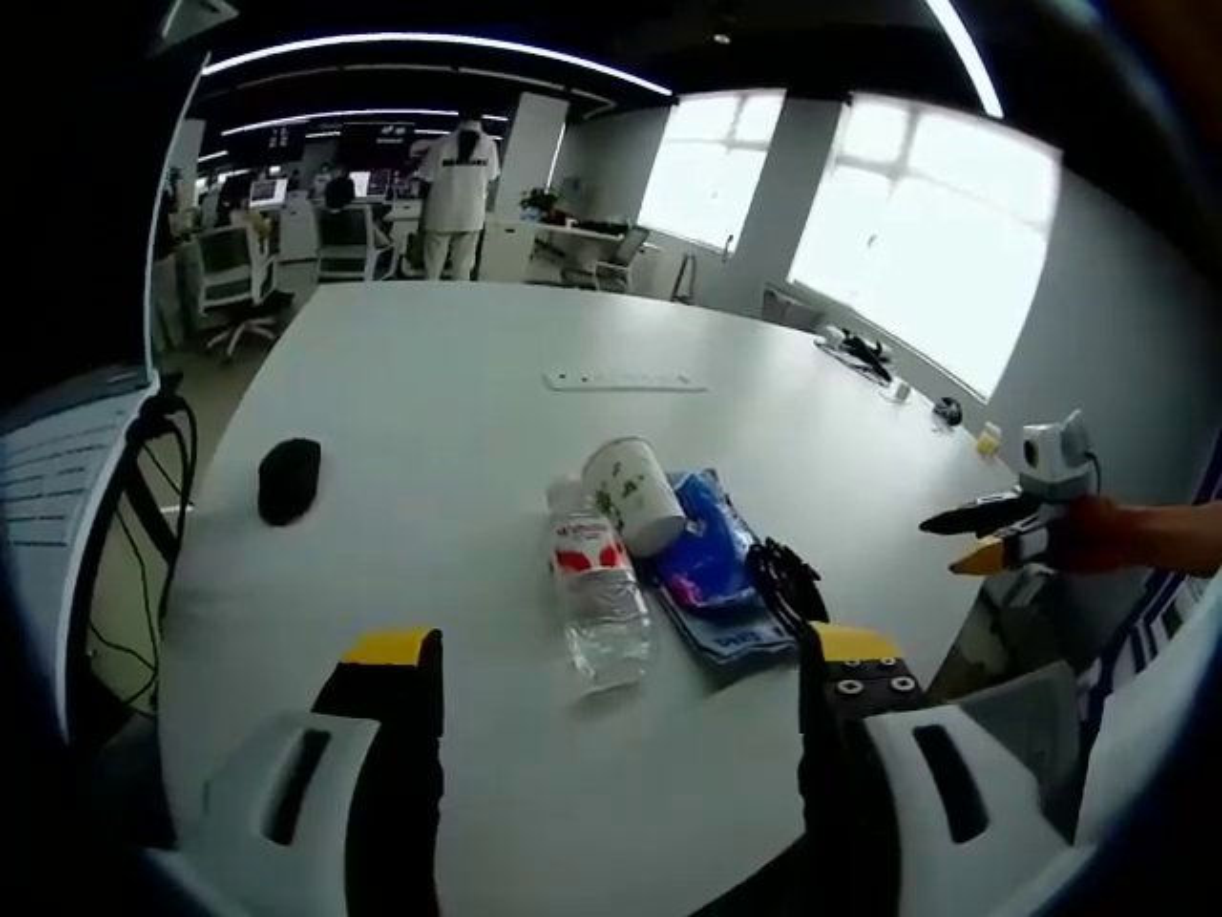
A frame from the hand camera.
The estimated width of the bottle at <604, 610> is 0.052 m.
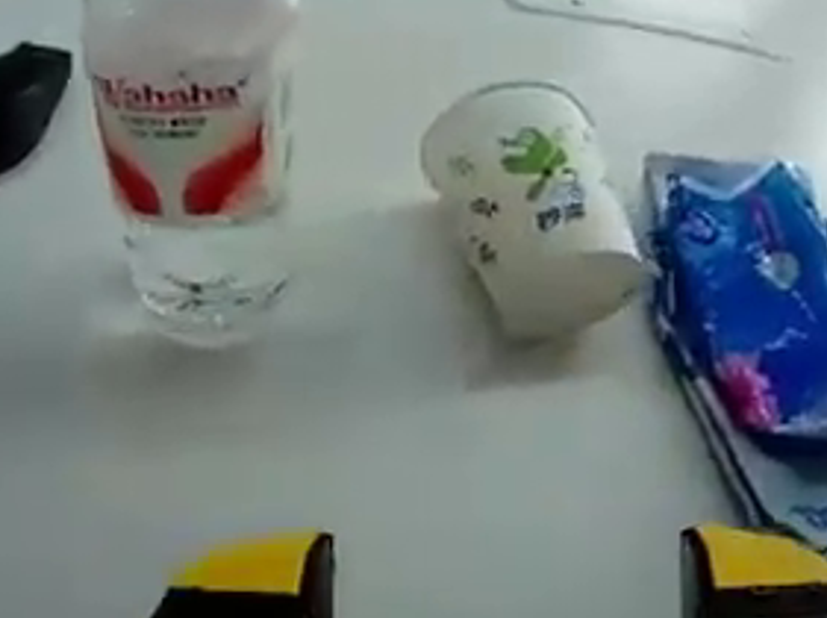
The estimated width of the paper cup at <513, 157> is 0.057 m.
